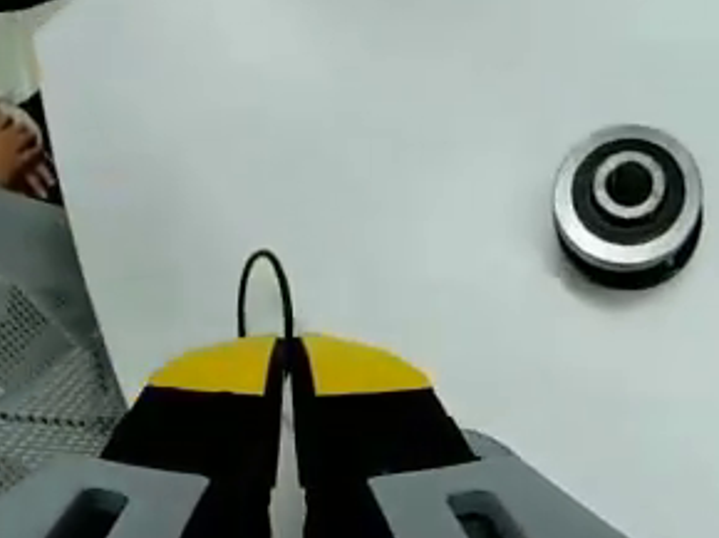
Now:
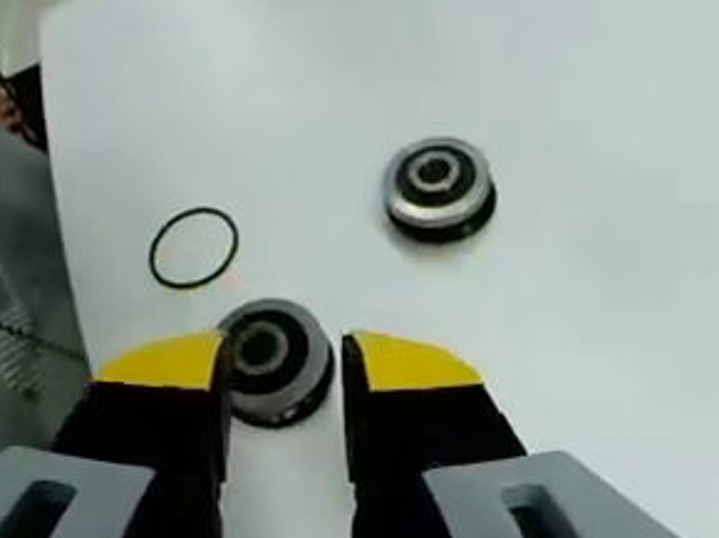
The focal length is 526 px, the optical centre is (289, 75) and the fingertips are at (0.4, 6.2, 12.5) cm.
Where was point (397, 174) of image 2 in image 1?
[573, 190]
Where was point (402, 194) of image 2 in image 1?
[586, 222]
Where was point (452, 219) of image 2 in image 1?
[663, 254]
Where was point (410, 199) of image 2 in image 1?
[598, 230]
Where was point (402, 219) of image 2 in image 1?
[590, 261]
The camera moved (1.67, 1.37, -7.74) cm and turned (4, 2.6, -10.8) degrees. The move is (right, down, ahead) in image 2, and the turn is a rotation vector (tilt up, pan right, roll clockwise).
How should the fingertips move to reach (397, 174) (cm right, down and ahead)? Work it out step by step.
Same point in image 1: (573, 190)
Lens distortion: too large to triangulate
Depth ≈ 19.5 cm
Right of the camera ≈ 4.1 cm
Down from the camera ≈ 3.8 cm
From the fingertips = (right, down, depth) - fingertips = (4.1, 3.8, 19.5) - (0.4, 6.2, 12.5) = (3.7, -2.4, 7.0) cm
Is that point where the fingertips would close? no
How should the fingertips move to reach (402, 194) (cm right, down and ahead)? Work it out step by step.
Same point in image 1: (586, 222)
Lens distortion: too large to triangulate
Depth ≈ 18.7 cm
Right of the camera ≈ 4.2 cm
Down from the camera ≈ 4.4 cm
From the fingertips = (right, down, depth) - fingertips = (4.2, 4.4, 18.7) - (0.4, 6.2, 12.5) = (3.8, -1.8, 6.2) cm
Is that point where the fingertips would close? no
